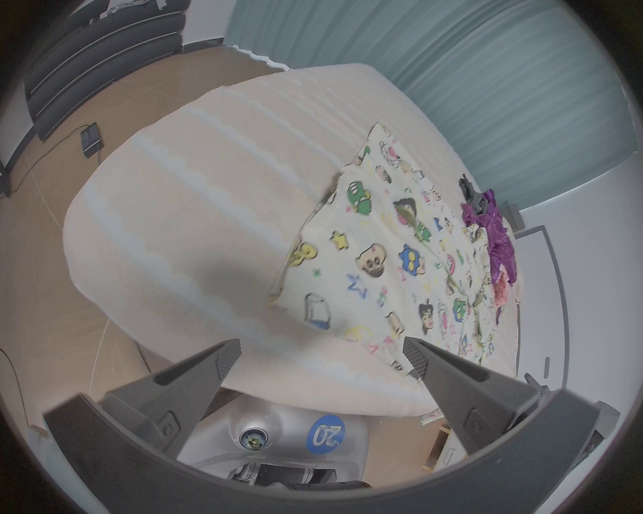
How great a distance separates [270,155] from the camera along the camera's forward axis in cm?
17.8

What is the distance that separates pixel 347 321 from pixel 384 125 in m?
0.48

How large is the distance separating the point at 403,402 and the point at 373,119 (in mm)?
557

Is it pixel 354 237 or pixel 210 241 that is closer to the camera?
pixel 210 241

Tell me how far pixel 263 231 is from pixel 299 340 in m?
0.10

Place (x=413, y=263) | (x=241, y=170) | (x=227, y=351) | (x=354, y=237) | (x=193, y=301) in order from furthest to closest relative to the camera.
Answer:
(x=413, y=263) → (x=354, y=237) → (x=241, y=170) → (x=193, y=301) → (x=227, y=351)

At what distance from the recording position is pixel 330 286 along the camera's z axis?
0.16 m

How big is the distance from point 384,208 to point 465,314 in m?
0.29

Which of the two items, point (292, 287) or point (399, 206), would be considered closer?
point (292, 287)

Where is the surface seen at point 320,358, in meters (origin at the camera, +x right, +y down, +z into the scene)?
(0.000, 0.086, 0.133)

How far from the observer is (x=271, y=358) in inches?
4.65

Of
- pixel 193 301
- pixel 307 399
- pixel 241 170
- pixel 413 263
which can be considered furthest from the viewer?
pixel 413 263

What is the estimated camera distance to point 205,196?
130 millimetres

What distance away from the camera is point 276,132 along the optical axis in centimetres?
19.3

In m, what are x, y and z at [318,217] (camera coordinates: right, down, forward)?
(-0.002, -0.041, 0.175)

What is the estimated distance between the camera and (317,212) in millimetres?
176

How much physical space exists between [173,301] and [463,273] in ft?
1.59

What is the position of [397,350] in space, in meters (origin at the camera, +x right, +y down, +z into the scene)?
(0.089, 0.108, 0.175)

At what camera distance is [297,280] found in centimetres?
14.5

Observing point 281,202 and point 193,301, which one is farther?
point 281,202

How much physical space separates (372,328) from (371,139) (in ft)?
1.10

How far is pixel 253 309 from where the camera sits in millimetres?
124

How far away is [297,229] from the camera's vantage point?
165 mm
